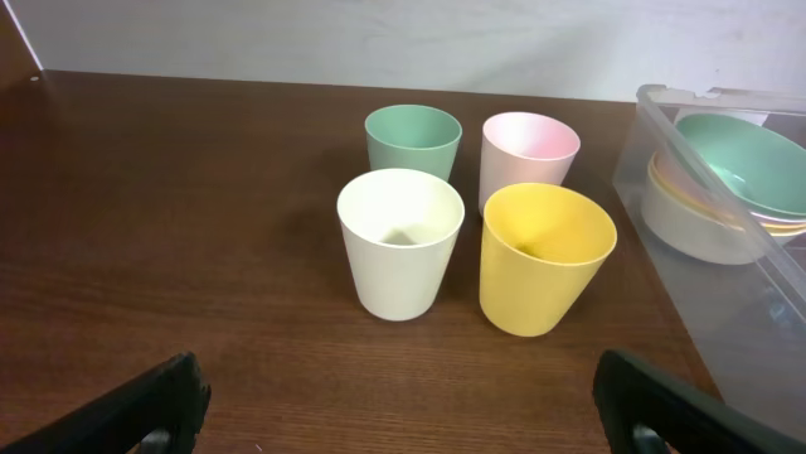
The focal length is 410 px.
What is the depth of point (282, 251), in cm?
33.8
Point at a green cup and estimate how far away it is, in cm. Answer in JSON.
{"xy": [412, 131], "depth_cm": 36.6}
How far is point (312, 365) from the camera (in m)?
0.261
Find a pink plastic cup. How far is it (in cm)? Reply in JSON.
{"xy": [530, 144], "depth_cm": 36.0}
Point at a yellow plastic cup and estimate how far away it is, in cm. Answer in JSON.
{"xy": [549, 231], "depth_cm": 28.7}
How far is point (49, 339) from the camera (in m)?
0.266
